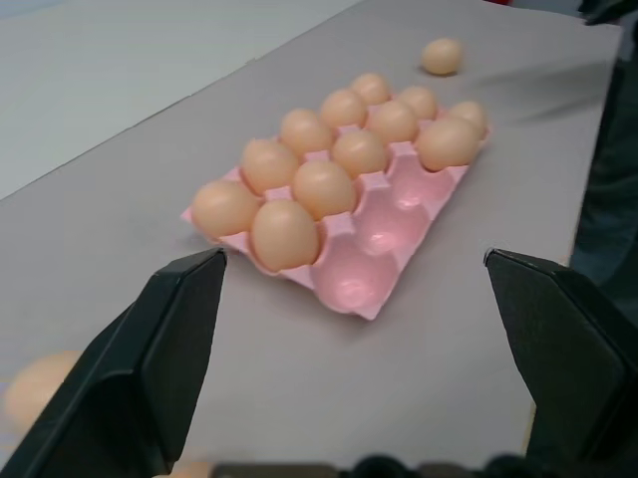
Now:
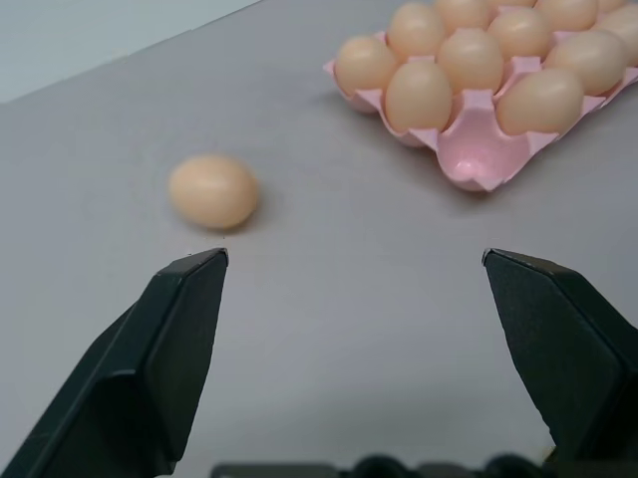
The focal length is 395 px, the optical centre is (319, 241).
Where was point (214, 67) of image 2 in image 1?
[61, 224]
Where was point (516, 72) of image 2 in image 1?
[367, 189]
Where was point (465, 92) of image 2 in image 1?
[326, 219]
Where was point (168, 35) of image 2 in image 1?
[0, 194]
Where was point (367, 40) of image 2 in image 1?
[221, 185]
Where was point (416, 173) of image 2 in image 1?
[299, 304]
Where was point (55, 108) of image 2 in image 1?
out of view
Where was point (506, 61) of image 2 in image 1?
[355, 179]
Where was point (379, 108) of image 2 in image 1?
[247, 251]
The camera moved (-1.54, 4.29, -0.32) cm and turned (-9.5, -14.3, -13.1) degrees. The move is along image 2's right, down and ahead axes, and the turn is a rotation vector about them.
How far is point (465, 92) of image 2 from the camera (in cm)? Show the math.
Same point in image 1: (326, 219)
Lens distortion: small
Corrected for the turn = (326, 219) rotated by (9.5, 14.3, 13.1) degrees = (441, 164)
Shift in y = 164 − 92 = 72 px
Pixels from centre = 164 − 241 = -77 px
Depth = (focal length × move down − pixels from centre × move ahead) / shift = (395 × 4.29 − (-77) × (-0.32)) / 72 = (1694.55 − 24.64) / 72 = 1669.91 / 72 = 23.2 cm
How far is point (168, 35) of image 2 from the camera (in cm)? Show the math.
Same point in image 1: (0, 194)
Lens distortion: too large to triangulate
Depth by eye ≈ 32.6 cm
